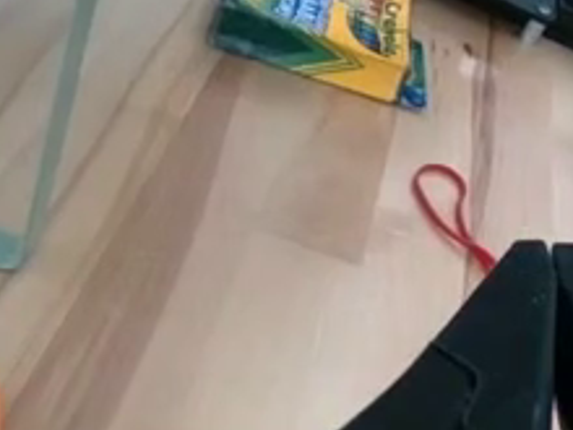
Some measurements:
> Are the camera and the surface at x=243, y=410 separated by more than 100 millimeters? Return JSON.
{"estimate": true}
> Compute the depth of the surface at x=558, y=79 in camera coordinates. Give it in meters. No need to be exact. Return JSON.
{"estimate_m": 0.52}
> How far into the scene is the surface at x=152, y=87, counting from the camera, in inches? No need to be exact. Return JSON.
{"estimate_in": 16}
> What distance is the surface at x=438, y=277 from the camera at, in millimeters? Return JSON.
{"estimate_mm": 366}
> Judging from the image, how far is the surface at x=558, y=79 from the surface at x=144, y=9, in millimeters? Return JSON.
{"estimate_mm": 258}
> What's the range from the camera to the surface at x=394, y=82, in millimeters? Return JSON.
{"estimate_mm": 436}
